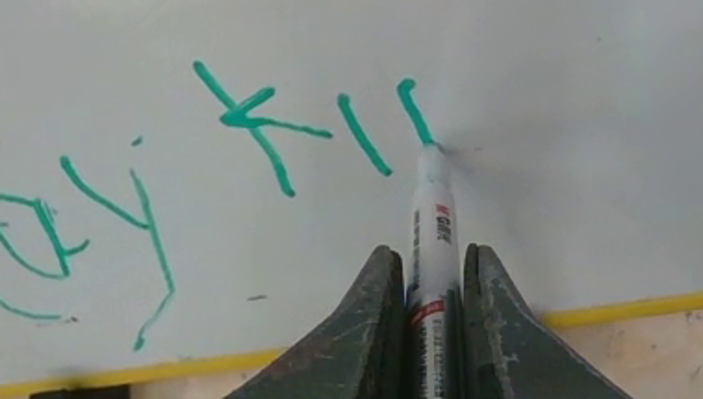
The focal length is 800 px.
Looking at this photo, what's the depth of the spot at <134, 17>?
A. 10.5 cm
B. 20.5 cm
B
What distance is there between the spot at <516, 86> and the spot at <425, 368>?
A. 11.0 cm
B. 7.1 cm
A
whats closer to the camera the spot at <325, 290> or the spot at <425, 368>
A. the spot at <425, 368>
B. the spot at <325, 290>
A
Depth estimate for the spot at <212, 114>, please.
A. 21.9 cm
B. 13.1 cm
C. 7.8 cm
A
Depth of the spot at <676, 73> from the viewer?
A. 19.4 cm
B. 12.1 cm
A
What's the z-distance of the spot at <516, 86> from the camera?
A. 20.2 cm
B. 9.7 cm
A
